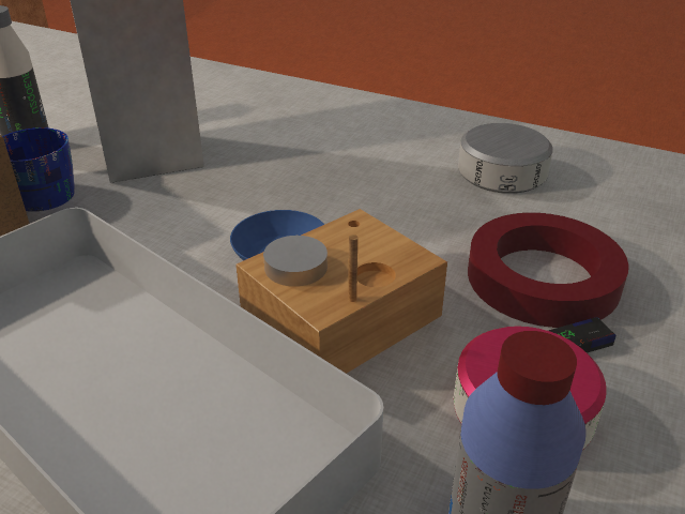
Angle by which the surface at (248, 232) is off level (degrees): 54
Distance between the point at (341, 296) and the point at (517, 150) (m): 0.280
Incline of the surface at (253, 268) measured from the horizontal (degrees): 1
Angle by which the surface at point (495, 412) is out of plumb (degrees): 28
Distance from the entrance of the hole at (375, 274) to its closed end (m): 0.007
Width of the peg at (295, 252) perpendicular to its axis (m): 0.042
